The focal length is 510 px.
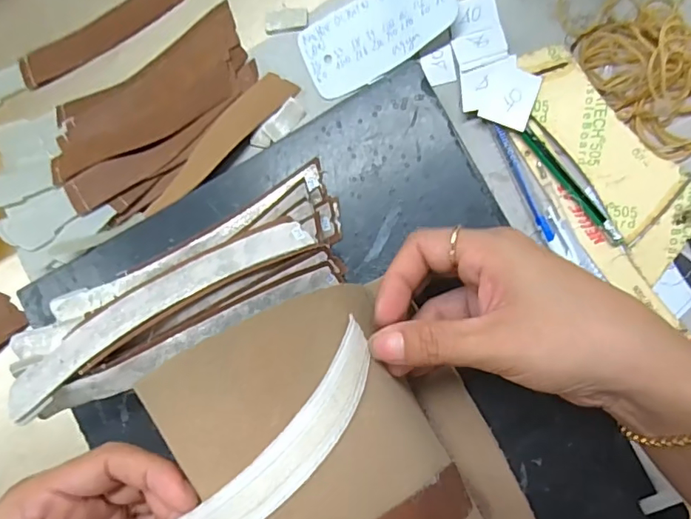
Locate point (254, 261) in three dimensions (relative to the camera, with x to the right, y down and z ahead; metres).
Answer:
(-0.049, 0.002, 0.277)

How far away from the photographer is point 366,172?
11.98 inches

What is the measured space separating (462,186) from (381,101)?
69mm

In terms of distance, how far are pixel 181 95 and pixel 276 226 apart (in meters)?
0.149

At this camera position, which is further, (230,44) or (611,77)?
(230,44)

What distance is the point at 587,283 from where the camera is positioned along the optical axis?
19.6cm

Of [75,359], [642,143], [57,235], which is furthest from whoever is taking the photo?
[57,235]

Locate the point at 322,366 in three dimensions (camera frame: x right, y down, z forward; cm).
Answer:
(-0.9, 4.3, 19.6)

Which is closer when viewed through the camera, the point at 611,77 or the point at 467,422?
the point at 467,422

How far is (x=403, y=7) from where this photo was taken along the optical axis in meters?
0.345

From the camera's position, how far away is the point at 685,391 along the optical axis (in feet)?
0.595

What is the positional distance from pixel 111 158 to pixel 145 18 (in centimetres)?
10.6

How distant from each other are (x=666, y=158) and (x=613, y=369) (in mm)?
193

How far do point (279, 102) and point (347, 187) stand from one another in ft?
0.320

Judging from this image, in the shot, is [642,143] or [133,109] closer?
[642,143]

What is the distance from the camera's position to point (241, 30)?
0.373 m

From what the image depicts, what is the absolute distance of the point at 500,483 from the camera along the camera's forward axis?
0.275 meters

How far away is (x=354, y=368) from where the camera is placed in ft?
0.679

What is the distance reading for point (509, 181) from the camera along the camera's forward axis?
335mm

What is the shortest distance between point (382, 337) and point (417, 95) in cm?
15.2

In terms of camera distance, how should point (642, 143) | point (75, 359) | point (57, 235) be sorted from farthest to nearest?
point (57, 235) → point (642, 143) → point (75, 359)

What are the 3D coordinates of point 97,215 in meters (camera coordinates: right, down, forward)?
(-0.173, -0.029, 0.362)

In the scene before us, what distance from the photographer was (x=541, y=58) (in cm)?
32.5
